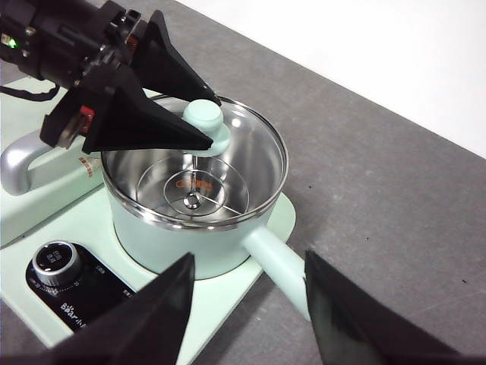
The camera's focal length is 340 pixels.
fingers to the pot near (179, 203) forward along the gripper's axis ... 20.5 cm
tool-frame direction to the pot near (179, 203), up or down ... Down
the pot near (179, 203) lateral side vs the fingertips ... Left
